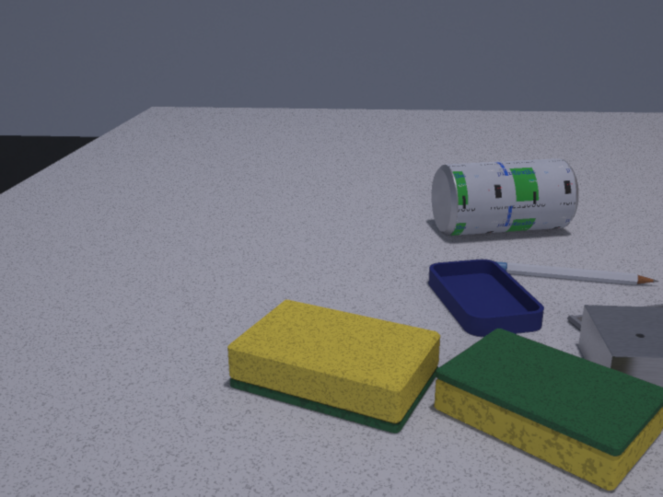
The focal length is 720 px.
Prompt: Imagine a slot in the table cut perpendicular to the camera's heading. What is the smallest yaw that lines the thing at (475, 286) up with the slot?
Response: 79 deg.

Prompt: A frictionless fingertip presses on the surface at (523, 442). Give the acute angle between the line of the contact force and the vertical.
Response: 90 deg.

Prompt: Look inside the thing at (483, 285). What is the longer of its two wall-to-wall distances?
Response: 0.093 meters.

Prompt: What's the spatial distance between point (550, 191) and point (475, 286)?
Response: 0.147 meters.

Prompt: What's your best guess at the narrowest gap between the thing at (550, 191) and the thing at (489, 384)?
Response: 0.207 meters.

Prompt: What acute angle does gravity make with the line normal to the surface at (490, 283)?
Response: 0 deg.

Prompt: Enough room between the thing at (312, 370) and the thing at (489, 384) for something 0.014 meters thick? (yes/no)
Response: No.

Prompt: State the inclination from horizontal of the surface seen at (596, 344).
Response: 90 deg.

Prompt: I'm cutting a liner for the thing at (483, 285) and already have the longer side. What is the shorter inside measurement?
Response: 0.051 meters.

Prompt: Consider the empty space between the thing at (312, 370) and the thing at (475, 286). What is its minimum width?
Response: 0.057 meters.

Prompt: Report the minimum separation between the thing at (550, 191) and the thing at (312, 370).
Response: 0.213 meters.

